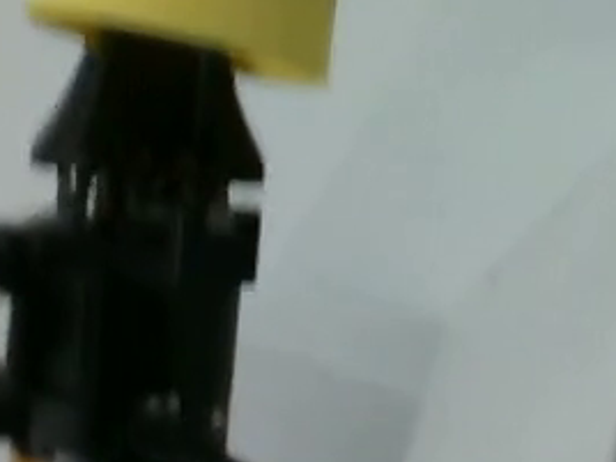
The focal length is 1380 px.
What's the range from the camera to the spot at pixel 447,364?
Roughly 1.49 m
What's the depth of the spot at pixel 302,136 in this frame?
Roughly 1.30 m
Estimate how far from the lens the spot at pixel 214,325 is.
Roughly 0.42 m
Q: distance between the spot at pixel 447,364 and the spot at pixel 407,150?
Roughly 0.32 m
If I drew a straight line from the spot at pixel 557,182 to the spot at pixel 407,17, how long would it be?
Roughly 0.25 m
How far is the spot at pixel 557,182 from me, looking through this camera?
Roughly 1.24 m
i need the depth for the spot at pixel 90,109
Roughly 0.41 m
